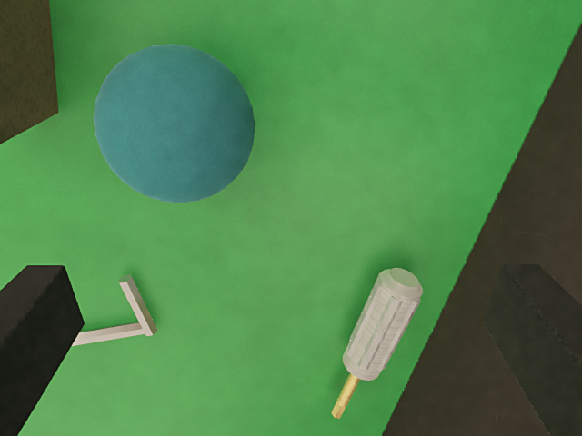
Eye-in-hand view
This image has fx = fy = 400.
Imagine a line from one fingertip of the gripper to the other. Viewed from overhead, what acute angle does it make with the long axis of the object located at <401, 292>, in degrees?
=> 76°
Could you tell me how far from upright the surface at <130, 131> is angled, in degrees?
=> 67°
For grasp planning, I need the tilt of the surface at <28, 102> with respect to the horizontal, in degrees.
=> 90°
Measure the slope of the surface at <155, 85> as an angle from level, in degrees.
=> 40°
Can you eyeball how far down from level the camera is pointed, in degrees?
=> 61°
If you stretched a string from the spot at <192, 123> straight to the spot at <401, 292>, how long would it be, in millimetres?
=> 106mm
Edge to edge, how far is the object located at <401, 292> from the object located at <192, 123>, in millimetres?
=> 77mm
